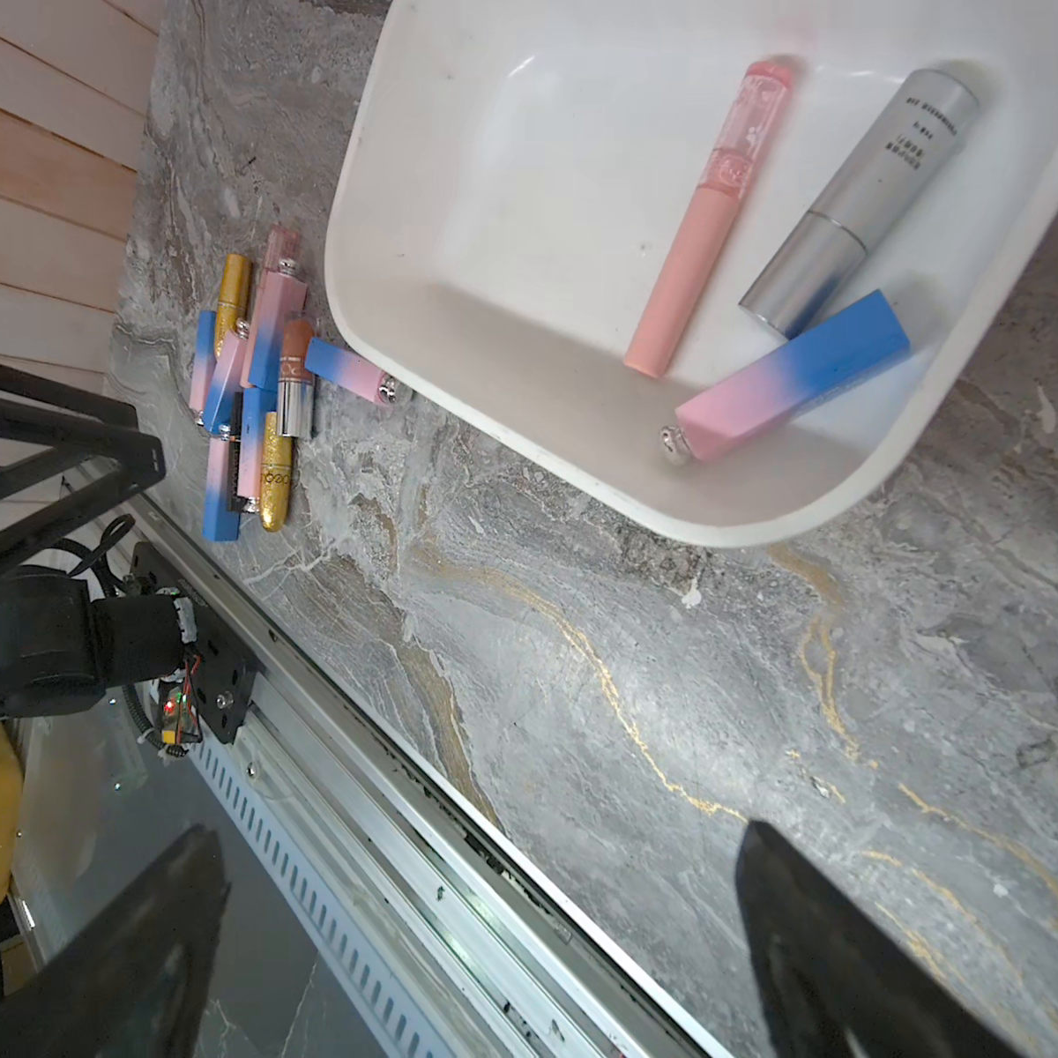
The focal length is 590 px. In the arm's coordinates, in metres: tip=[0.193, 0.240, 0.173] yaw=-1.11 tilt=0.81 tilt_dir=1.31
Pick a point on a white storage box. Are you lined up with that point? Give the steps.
White storage box: at (541, 183)
Spot straight below the gripper: (757, 681)
Offset right in the picture ≈ -0.092 m
Offset up in the picture ≈ 0.206 m
Picture right, in the arm's axes = (cos(yaw), sin(yaw)) = (cos(-1.11), sin(-1.11)) = (0.445, -0.896)
Picture up, in the arm's axes = (-sin(yaw), cos(yaw)) = (0.896, 0.445)
Move = offset right × picture right + offset up × picture up = -0.092 × (0.445, -0.896) + 0.206 × (0.896, 0.445) = (0.144, 0.174) m
Goal = tip + move = (0.193, 0.240) + (0.144, 0.174) = (0.337, 0.414) m
Length of the move = √(0.144² + 0.174²) = 0.226 m
Lined up (within 0.02 m)? 0.226 ≥ 0.02, so no
